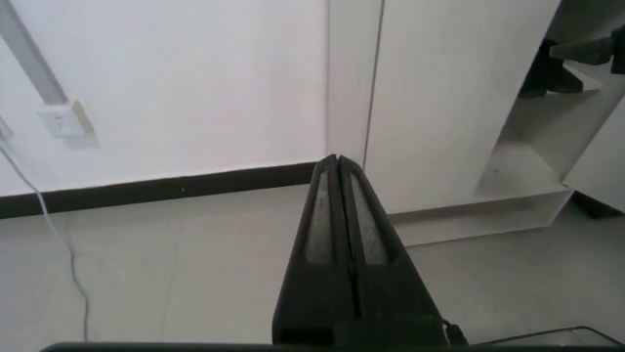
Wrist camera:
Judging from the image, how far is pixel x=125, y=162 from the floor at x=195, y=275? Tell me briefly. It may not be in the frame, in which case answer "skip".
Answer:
Roughly 0.30 m in a straight line.
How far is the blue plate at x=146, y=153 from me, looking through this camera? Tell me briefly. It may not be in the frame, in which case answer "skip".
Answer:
skip
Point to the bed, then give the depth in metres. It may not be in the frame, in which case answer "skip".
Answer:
skip
